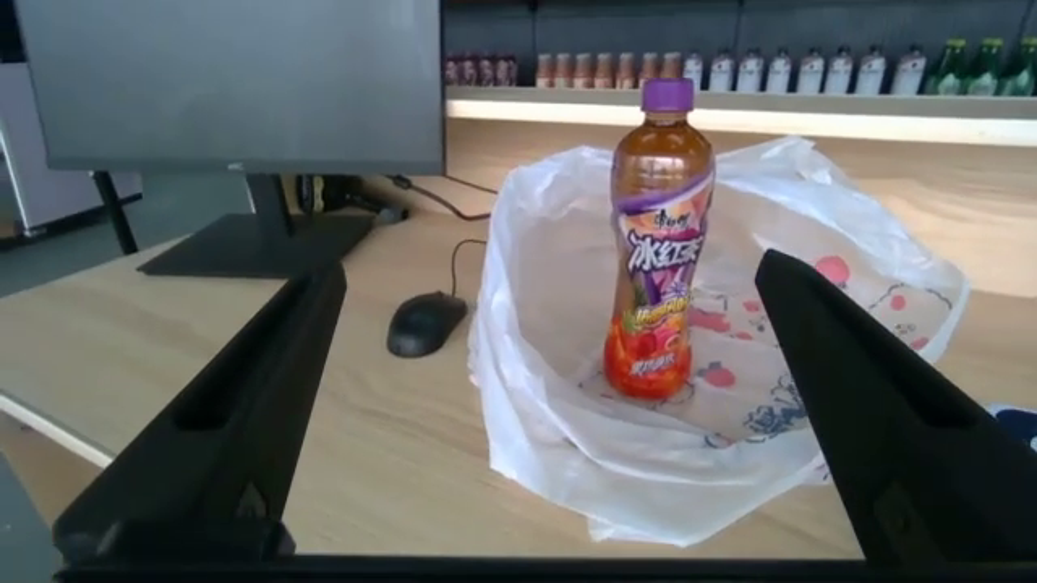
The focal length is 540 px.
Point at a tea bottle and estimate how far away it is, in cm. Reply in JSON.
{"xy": [660, 240], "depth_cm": 33.6}
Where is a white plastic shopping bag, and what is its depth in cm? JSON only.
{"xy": [535, 373], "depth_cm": 32.4}
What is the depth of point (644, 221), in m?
0.335
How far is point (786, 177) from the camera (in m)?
0.409
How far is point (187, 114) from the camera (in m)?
0.619
